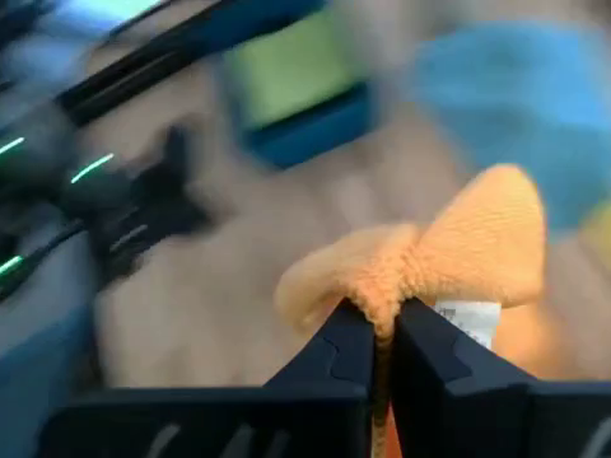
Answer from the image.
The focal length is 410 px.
Pixel column 565, row 148 is at a depth of 15.3 inches.
The direct distance between pixel column 229, row 79 and the orange towel at column 400, row 286 works out to 22.7 inches.
Pixel column 229, row 79 lies at roughly 23.9 inches from the camera.
